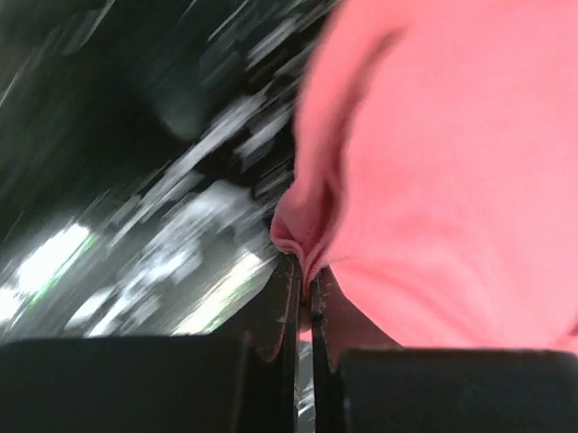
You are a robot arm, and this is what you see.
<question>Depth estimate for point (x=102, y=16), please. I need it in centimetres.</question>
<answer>About 15.0 cm.</answer>
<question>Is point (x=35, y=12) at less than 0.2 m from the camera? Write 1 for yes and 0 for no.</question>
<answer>1</answer>
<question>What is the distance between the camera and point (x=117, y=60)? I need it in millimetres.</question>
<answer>About 157 mm.</answer>
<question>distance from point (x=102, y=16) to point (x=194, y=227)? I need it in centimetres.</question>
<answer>About 8.8 cm.</answer>
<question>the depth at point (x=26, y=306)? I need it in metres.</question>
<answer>About 0.173 m.</answer>
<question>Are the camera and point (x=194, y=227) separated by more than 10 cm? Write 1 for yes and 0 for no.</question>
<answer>1</answer>
